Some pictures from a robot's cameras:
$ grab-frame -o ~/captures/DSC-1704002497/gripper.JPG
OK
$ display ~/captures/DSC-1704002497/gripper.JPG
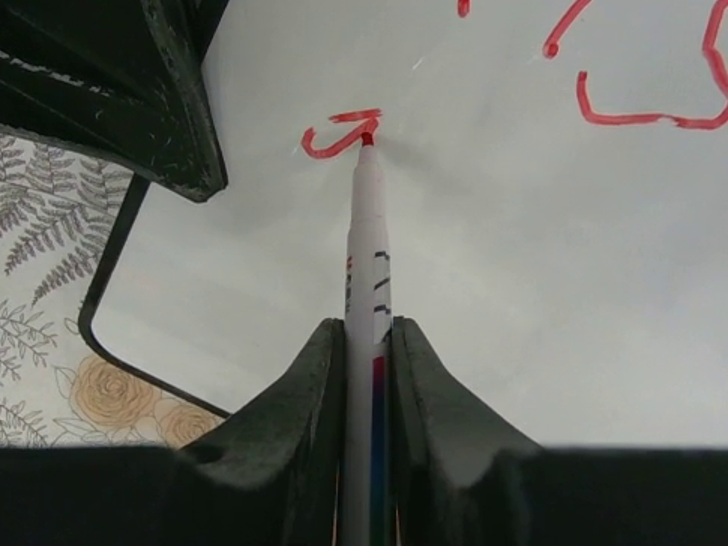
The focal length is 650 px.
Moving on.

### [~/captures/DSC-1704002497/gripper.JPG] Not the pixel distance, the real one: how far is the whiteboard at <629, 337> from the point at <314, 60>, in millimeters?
133 millimeters.

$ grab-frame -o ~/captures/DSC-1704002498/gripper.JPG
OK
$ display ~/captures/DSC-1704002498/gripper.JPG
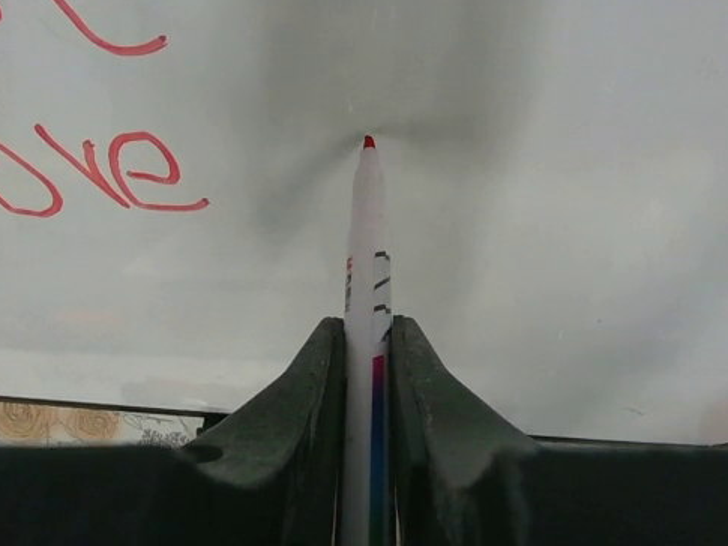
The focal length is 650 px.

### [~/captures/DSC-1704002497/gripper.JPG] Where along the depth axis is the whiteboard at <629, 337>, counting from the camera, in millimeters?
210 millimeters.

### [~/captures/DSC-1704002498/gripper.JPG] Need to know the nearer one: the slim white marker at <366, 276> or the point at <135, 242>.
The slim white marker at <366, 276>.

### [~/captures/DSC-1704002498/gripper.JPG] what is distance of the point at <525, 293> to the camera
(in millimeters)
238 millimeters.

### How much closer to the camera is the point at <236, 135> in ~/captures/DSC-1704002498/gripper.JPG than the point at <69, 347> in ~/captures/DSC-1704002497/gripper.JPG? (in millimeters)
124 millimeters.

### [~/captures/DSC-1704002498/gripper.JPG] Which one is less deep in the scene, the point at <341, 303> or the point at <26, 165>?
The point at <26, 165>.

